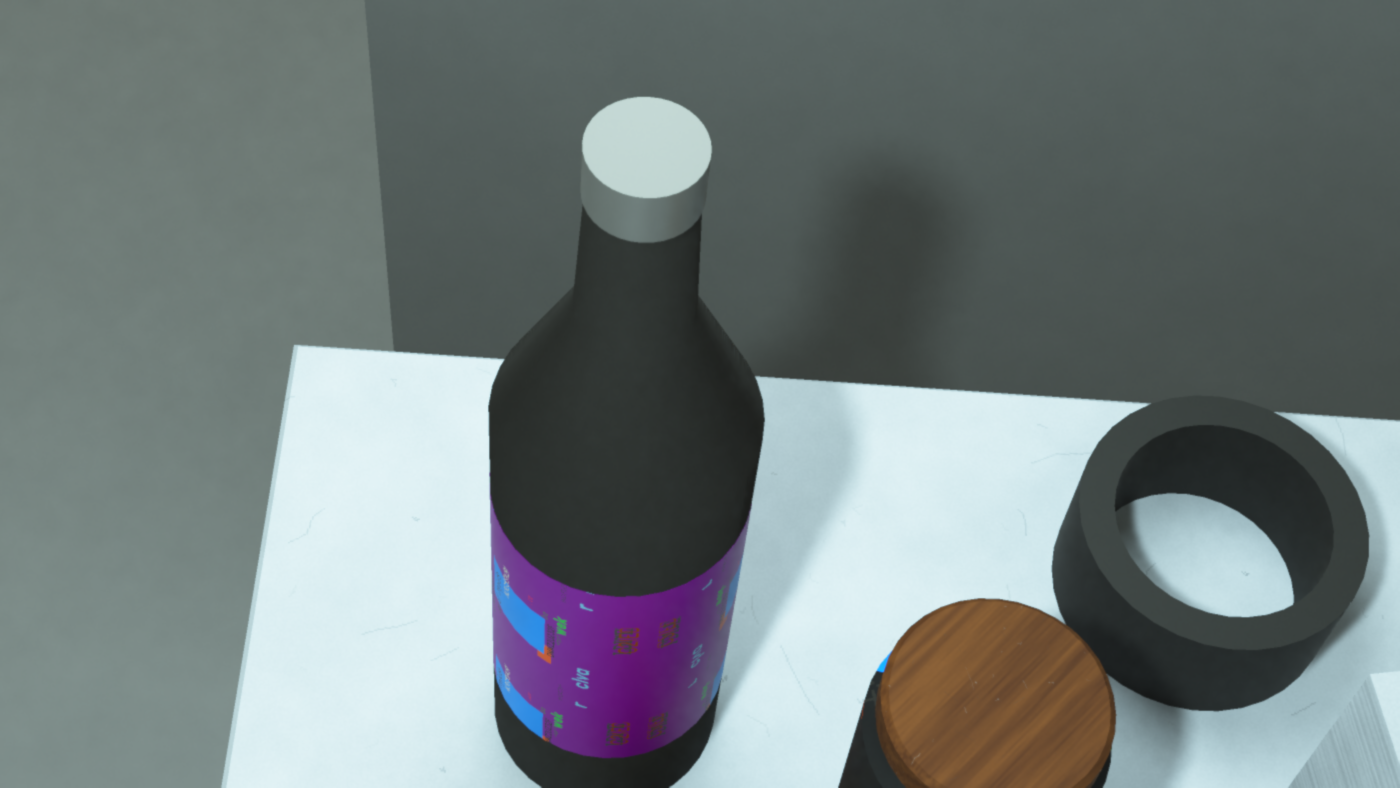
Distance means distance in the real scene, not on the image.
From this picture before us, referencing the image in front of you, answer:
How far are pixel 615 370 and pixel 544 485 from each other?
0.148 feet

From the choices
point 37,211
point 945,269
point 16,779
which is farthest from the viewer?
point 37,211

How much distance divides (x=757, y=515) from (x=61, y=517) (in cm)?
112.4

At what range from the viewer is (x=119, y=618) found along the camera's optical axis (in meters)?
1.759

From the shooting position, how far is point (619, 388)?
570 millimetres

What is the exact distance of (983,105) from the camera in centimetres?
111.5

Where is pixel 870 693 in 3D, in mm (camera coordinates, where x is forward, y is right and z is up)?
(639, 49, -85)

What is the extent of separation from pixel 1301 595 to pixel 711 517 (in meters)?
0.291

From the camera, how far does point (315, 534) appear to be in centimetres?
80.0

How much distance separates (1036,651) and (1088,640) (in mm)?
165

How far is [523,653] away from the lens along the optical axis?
2.233 feet

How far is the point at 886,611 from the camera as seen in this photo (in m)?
0.799

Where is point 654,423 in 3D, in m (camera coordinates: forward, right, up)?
(0.577, -0.012, -0.008)

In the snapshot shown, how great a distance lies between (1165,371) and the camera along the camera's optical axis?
1.306 meters

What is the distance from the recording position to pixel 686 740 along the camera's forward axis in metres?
0.732

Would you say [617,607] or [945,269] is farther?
[945,269]

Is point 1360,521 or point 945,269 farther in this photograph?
point 945,269
